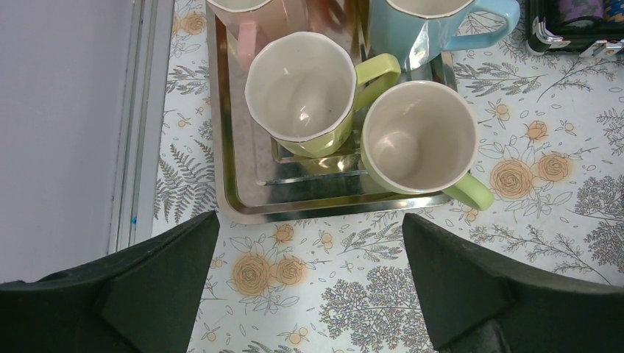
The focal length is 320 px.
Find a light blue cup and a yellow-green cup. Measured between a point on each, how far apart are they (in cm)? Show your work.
Light blue cup: at (414, 25), depth ~ 23.6 cm
Yellow-green cup: at (304, 98), depth ~ 32.2 cm
Offset across the image ~ 9.2 cm
Depth offset = 32.2 - 23.6 = 8.6 cm
Total distance = sqrt(offset across the image**2 + depth offset**2) = sqrt(9.2**2 + 8.6**2) = 12.6 cm
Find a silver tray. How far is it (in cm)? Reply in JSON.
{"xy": [278, 185], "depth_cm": 33.8}
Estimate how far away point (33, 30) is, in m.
0.31
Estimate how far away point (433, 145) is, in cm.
29.2
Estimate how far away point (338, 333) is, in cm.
31.4
